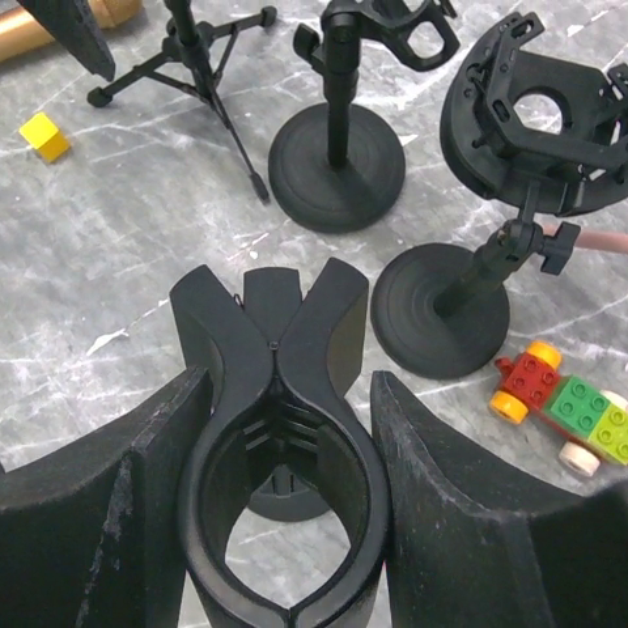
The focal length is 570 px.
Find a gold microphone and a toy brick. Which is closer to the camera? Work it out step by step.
Gold microphone: at (9, 33), depth ≈ 48.0 cm
Toy brick: at (576, 406), depth ≈ 39.9 cm
Depths: 39.9 < 48.0
Closer to the camera: toy brick
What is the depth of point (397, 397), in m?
0.118
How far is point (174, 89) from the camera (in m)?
0.502
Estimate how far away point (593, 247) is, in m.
0.393
